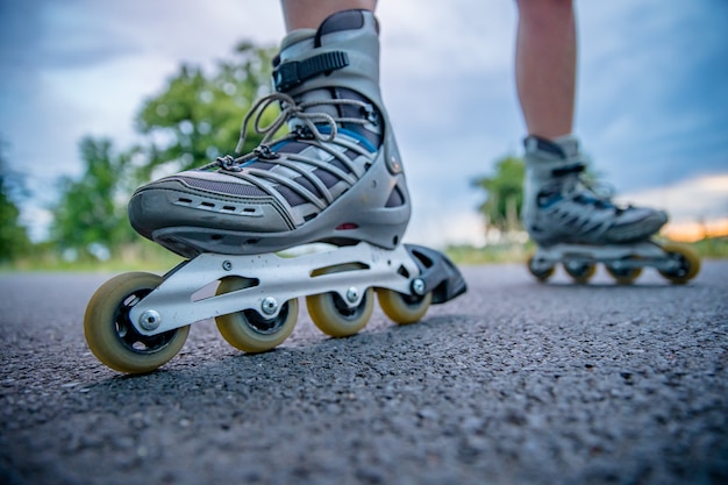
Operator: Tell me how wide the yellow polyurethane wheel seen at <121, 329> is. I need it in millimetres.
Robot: 76
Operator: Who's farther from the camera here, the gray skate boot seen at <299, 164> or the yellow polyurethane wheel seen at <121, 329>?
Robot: gray skate boot
